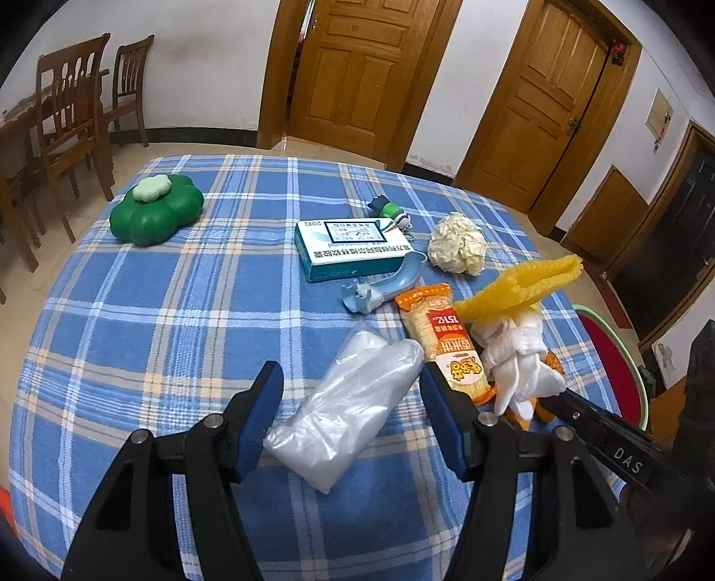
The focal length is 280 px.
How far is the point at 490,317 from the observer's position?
0.168m

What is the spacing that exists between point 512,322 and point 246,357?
6.67 inches

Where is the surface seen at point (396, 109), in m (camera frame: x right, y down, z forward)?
(0.275, -1.226, 1.489)

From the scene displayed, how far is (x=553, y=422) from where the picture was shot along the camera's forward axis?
16.0 cm

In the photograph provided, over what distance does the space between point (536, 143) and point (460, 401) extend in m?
2.286

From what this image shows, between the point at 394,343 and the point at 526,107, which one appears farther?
the point at 526,107

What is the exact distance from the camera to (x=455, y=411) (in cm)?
8.0

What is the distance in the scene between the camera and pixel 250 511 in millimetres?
97

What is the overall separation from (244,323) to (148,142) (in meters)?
2.247

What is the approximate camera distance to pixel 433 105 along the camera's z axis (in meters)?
1.276

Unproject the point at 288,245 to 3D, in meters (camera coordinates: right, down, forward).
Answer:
(-0.054, -0.042, 0.221)

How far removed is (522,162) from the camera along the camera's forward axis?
1.645 metres

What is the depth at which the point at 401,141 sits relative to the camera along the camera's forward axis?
1.494m

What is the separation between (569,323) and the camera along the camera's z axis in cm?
24.6

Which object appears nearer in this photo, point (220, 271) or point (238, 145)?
point (220, 271)

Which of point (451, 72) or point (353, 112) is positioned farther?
point (353, 112)

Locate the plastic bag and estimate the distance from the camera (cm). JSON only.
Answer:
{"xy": [353, 398], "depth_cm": 10.3}

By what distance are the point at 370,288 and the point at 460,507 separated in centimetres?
15.6
